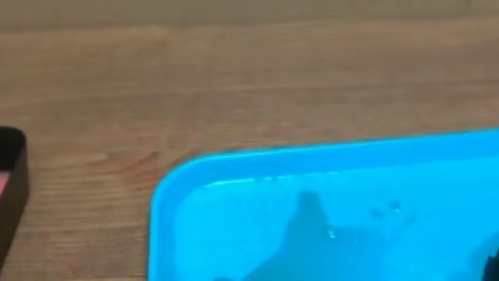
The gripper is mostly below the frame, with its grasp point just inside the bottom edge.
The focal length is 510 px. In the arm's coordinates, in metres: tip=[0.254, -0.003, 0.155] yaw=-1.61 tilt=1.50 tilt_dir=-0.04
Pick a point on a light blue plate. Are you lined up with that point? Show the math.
Light blue plate: pixel (323, 244)
Going straight down, the gripper lands: below the image
Gap right in the image ≈ 0.052 m
Gap up in the image ≈ 0.157 m
Image right, in the arm's axes = (cos(yaw), sin(yaw)) = (cos(-1.61), sin(-1.61)) = (-0.039, -0.999)
Image up, in the arm's axes = (-sin(yaw), cos(yaw)) = (0.999, -0.039)
Move = gap right × image right + gap up × image up = 0.052 × (-0.039, -0.999) + 0.157 × (0.999, -0.039) = (0.155, -0.058) m
Target = tip + move = (0.254, -0.003) + (0.155, -0.058) = (0.409, -0.061) m
Length of the move = √(0.155² + (-0.058)²) = 0.165 m
Lined up (within 0.02 m)? 0.165 ≥ 0.02, so no
